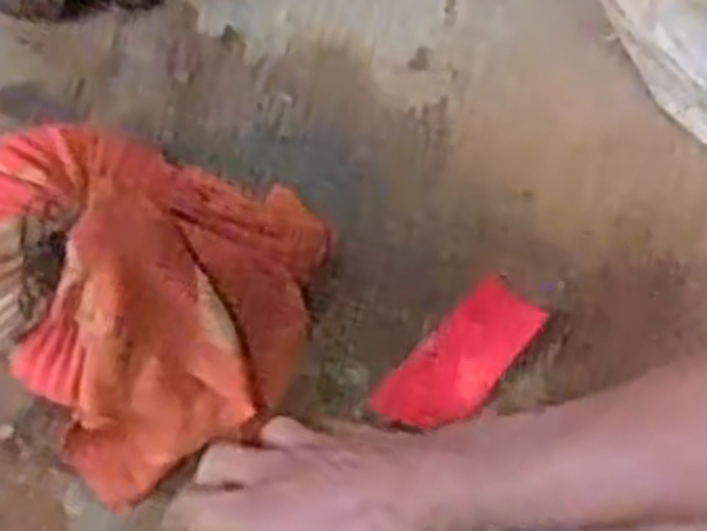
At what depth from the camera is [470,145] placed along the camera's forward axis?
2.458ft

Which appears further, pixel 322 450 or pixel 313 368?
pixel 313 368

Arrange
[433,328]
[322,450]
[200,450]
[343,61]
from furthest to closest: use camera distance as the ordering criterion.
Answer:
[343,61] > [433,328] > [200,450] > [322,450]

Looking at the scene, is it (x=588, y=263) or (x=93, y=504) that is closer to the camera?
(x=93, y=504)

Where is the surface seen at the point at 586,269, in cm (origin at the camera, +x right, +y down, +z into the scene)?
(13.7, 0.2, 69.6)

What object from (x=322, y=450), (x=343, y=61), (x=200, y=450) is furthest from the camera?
(x=343, y=61)

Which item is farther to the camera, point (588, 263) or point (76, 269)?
point (588, 263)

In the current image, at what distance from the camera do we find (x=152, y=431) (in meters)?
0.618

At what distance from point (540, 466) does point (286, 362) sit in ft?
0.797

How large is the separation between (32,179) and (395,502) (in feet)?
0.949

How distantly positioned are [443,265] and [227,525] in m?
0.225

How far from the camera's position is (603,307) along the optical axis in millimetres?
685

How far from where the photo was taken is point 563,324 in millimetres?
681

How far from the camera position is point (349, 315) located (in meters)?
0.680

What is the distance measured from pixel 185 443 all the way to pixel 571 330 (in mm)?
228

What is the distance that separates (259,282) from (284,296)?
0.017 m

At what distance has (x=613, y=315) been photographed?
2.239ft

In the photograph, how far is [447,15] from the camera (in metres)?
0.817

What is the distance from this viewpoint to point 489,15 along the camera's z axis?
81.9cm

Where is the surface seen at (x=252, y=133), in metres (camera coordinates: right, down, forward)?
(-0.064, -0.085, 0.757)

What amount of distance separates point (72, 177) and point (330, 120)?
0.187 metres

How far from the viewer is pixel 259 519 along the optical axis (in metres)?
0.540

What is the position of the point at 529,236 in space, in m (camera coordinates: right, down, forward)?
(0.106, -0.018, 0.710)
